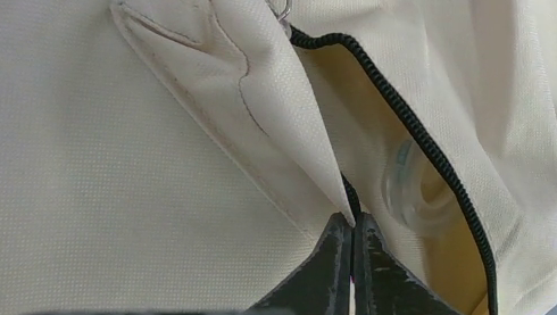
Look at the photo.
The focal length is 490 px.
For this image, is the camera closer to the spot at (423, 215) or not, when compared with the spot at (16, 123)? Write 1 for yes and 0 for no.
0
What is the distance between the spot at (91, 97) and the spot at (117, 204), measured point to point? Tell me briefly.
Around 33 mm.
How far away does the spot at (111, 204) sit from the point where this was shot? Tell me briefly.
Estimated at 160 mm.
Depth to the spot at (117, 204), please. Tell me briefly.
Approximately 161 mm.
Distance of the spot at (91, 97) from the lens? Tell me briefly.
Around 152 mm.
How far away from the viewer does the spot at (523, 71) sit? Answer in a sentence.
It's 164 mm away.
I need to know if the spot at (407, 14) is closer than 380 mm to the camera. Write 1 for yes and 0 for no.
1
